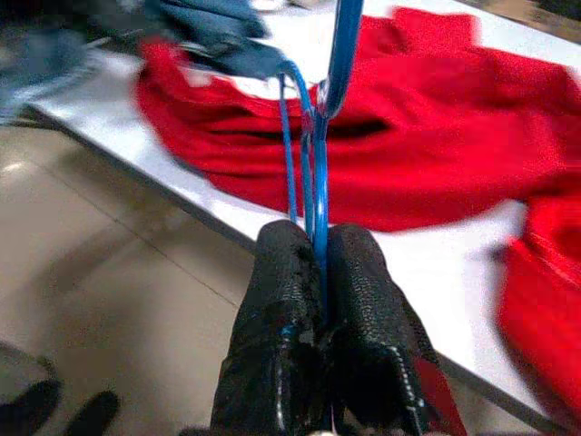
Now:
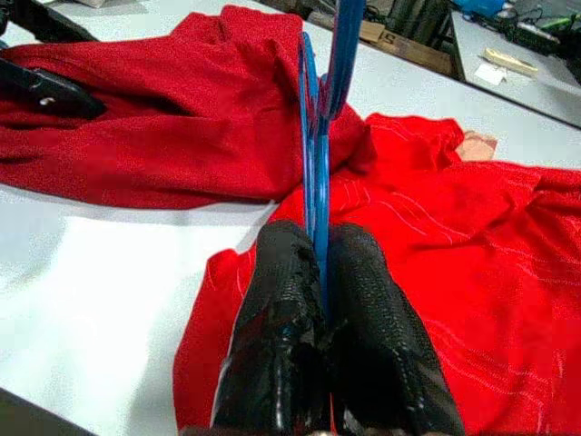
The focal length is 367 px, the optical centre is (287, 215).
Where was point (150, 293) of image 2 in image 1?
[449, 259]
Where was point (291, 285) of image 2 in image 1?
on the gripper
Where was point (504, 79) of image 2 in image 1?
out of view
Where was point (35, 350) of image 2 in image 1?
hidden
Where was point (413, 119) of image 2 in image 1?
out of view
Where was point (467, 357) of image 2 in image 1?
out of view
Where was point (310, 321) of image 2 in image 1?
on the gripper
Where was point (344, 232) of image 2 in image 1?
on the gripper
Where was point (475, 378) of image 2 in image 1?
out of view
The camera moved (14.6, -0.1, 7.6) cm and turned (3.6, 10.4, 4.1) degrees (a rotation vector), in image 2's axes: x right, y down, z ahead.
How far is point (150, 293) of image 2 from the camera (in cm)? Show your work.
In image 1: (449, 259)
Lens distortion: small
Without the rotation = (449, 259) rotated by (-3.6, -10.4, -4.1) degrees = (379, 270)
Shift in x = 379 - 150 = 229 px
Pixels from centre = 379 - 287 = 92 px
Depth = (focal length · move right - pixels from centre · move ahead) / shift = (367 · 14.6 - 92 · 7.6) / 229 = (5358.2 - 699.2) / 229 = 4659 / 229 = 20.3 cm
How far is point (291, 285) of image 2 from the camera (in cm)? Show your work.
In image 1: it moves with the camera, so can't triangulate
Depth ≈ 6.5 cm
